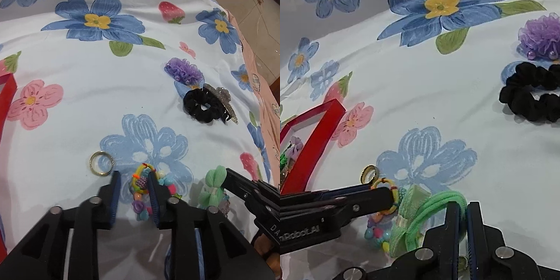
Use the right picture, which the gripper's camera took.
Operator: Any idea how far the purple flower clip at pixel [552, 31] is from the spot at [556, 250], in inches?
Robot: 9
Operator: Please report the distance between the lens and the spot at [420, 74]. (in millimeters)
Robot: 302
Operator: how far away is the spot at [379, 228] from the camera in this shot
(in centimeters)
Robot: 18
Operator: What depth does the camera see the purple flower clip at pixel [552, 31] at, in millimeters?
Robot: 202
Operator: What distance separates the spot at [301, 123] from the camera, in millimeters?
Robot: 437
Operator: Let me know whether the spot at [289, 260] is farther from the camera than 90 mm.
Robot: Yes.
